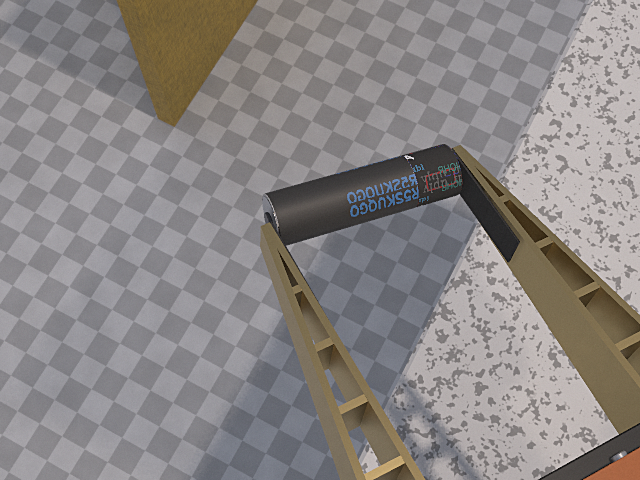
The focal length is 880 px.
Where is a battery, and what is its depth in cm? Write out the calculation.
Pixel: (363, 194)
Edge pixels: (265, 222), (460, 168)
Apparent span = √((460 − 265)² + (222 − 168)²) = 202 px
Actual span ≈ 6.7 cm
Depth = focal length × actual span / apparent span = 880 × 6.7 / 202 = 29.2 cm
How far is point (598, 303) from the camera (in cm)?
27.6
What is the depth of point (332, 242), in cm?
134.9
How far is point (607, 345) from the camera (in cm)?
25.9
